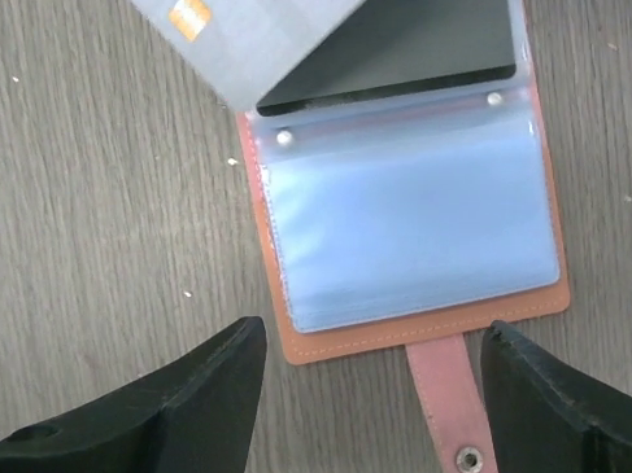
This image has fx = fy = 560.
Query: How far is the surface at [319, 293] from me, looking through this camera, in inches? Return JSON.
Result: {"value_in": 7.5}
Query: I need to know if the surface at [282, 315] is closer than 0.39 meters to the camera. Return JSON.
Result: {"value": true}
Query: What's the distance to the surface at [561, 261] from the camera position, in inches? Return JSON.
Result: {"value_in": 7.6}
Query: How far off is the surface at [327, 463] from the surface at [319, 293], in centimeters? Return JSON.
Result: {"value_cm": 6.6}
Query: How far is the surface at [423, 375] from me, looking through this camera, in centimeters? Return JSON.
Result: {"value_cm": 19.7}
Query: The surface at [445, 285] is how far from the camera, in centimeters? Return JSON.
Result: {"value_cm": 18.9}
